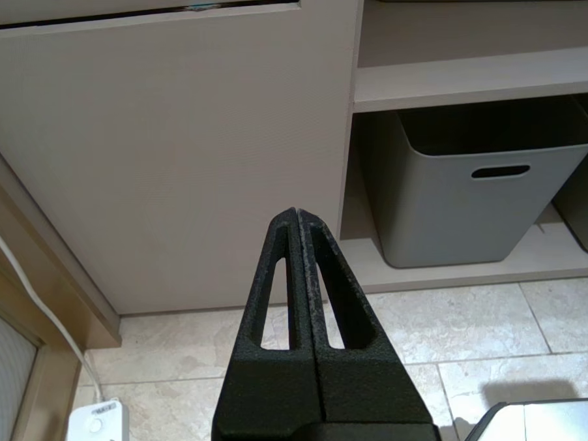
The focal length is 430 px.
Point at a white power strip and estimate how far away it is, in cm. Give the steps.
Pixel: (99, 421)
Edge pixels: (68, 428), (128, 428)
Apparent size = 128 − 68 = 60 px
Physical size ≈ 9.8 cm
Distance = focal length × physical size ÷ apparent size = 430 × 9.8 ÷ 60 = 70.2 cm
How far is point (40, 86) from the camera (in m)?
0.429
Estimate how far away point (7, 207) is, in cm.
50.9
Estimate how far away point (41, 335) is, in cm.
67.7
